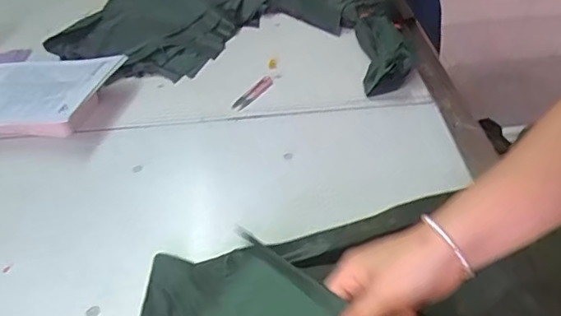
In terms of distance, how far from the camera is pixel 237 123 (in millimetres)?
779

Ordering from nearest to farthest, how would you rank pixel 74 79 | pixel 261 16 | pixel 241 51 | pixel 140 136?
pixel 140 136 < pixel 74 79 < pixel 241 51 < pixel 261 16

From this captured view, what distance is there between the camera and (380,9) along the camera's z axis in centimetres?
100.6

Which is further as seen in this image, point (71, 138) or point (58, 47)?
point (58, 47)

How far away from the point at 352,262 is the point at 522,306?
175 millimetres

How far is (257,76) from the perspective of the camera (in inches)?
41.94

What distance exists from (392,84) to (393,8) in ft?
0.947

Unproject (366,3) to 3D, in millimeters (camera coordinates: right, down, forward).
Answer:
(179, -321, 1014)

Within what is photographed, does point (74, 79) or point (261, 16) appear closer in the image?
point (74, 79)

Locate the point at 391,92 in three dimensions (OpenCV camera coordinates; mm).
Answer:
(185, -108, 807)

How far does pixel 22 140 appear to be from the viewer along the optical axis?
79.1 cm

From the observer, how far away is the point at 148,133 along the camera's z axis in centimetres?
77.2

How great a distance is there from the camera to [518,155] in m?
0.372

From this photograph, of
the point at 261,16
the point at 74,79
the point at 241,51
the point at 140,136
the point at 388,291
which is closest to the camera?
the point at 388,291

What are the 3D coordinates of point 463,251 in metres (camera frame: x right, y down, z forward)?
(0.135, 0.069, 0.359)

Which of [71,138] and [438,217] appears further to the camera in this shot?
[71,138]

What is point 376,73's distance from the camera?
2.696ft

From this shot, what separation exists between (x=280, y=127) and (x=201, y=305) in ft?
1.143

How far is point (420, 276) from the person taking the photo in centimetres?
35.8

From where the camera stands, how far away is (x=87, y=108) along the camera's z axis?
0.779m

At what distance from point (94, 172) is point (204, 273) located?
28.8cm

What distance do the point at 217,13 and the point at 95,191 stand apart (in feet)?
1.776

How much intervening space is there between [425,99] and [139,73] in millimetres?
515
